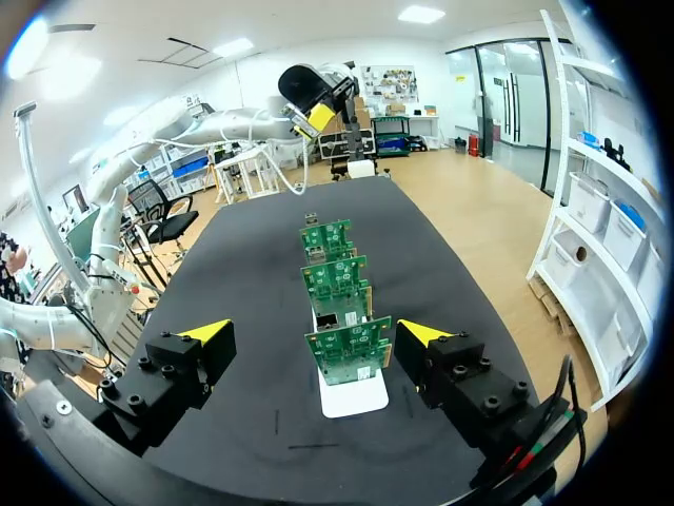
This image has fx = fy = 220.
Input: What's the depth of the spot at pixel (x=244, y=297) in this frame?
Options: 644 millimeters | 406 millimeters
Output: 406 millimeters
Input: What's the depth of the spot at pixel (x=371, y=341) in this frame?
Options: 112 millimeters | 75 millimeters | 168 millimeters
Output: 168 millimeters
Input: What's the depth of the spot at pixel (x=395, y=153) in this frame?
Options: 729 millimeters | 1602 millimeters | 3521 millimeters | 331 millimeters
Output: 3521 millimeters
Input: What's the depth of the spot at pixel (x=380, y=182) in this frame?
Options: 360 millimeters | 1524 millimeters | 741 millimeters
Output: 741 millimeters
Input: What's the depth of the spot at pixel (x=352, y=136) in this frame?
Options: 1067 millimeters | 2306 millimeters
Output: 2306 millimeters
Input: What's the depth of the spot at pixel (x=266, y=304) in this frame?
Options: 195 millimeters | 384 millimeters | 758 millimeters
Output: 384 millimeters
